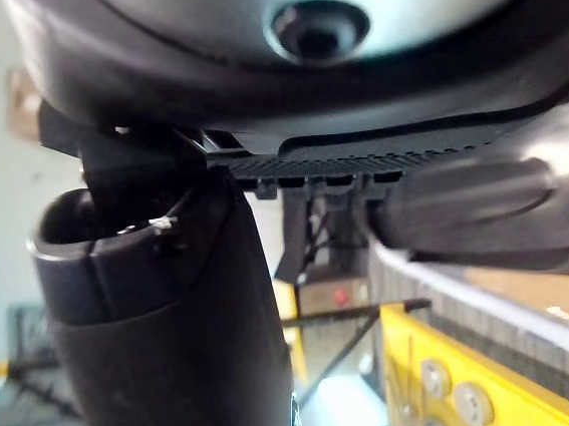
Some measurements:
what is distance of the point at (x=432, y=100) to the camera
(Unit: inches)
Approx. 2.2 inches.
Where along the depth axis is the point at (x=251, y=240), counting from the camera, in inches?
Approx. 3.0 inches.
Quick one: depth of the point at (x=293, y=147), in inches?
Approx. 3.1 inches.
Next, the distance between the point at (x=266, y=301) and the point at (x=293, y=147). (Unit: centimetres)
Approx. 4.1 centimetres.
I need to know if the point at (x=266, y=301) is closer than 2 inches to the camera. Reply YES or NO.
NO.
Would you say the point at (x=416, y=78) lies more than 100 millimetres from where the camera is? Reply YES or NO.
NO.
